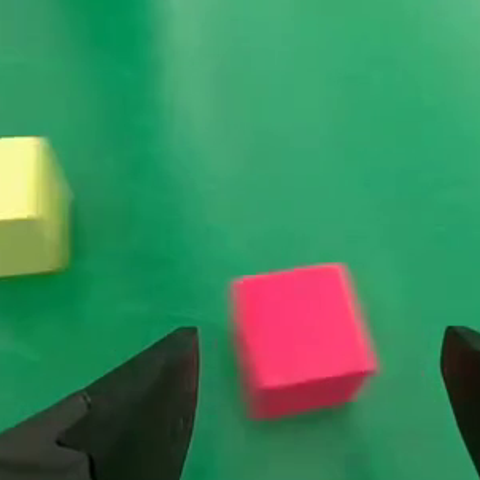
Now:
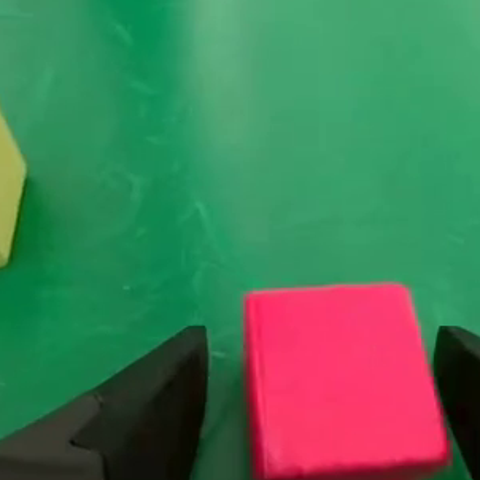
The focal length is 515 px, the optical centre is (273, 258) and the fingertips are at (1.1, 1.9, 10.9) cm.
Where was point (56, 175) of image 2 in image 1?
[88, 192]
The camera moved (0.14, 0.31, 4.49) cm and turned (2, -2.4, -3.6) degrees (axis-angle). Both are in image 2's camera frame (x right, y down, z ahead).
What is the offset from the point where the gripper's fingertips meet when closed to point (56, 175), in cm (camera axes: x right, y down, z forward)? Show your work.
In image 1: (88, 192)
Lens distortion: small
With the camera's turn undone = (88, 192) rotated by (-2, 2.4, 3.6) degrees = (117, 200)
Shift in x = 117 - 56 = 61 px
Pixels from centre = 117 - 273 = -156 px
Depth = (focal length * move right - pixels from centre * move ahead) / shift = (515 * 0.14 - (-156) * 4.49) / 61 = (72.1 - (-700.44)) / 61 = 772.54 / 61 = 12.7 cm
Right of the camera = (x - centre x) * depth / focal length = (56 - 273) * 12.7 / 515 = -5.4 cm
Down from the camera = (y - centre y) * depth / focal length = (175 - 258) * 12.7 / 515 = -2.0 cm
Offset = (right, down, depth) - fingertips = (-5.4, -2.0, 12.7) - (1.1, 1.9, 10.9) = (-6.5, -3.9, 1.8) cm
Between the fingers? no
